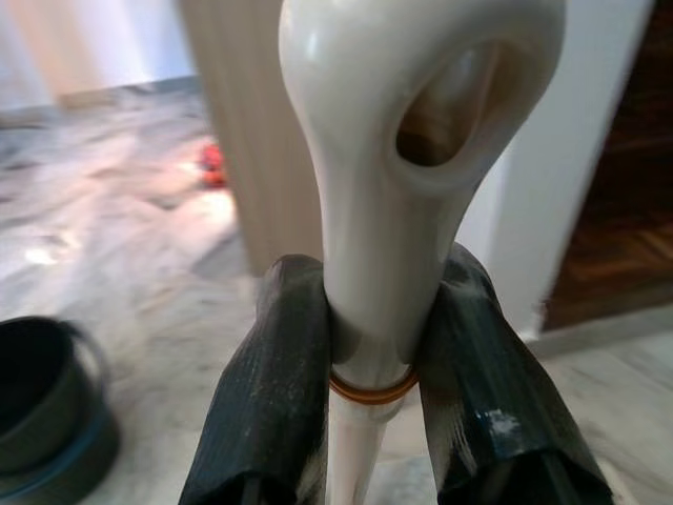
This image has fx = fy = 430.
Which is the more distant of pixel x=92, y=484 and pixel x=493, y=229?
pixel x=92, y=484
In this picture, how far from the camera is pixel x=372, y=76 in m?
approximately 0.073 m
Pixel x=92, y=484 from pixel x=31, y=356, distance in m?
approximately 0.280 m
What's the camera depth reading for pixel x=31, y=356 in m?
approximately 0.864 m
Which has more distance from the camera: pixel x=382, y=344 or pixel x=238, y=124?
pixel x=238, y=124
